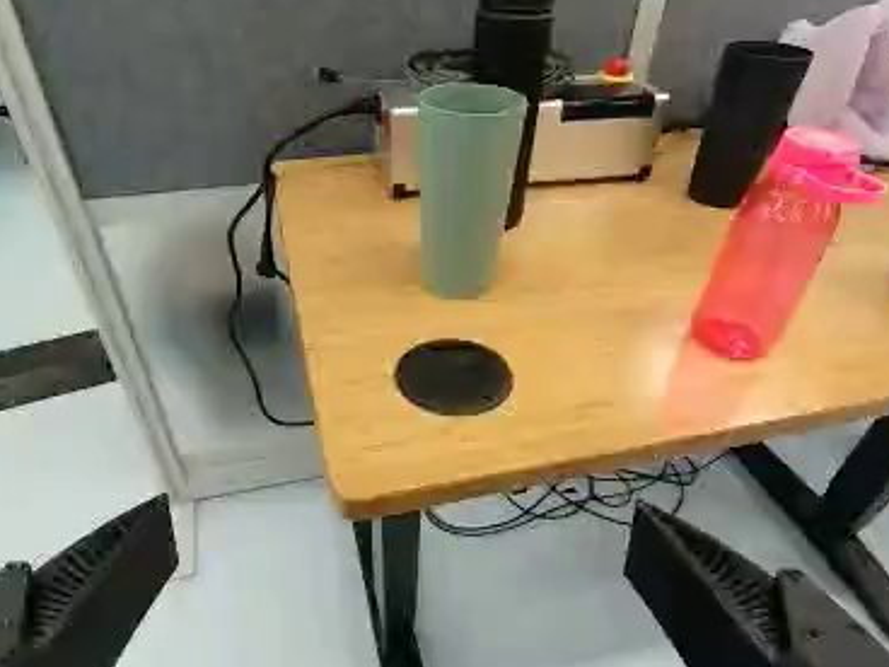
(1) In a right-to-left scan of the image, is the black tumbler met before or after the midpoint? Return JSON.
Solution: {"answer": "before"}
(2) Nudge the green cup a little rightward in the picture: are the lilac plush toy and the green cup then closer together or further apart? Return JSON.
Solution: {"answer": "closer together"}
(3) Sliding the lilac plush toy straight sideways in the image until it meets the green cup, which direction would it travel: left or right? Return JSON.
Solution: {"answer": "left"}
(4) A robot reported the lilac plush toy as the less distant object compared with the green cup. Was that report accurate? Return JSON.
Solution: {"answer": "no"}
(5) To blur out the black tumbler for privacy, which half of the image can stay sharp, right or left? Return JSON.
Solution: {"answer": "left"}
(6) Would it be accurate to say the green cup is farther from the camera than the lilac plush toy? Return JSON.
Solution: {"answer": "no"}
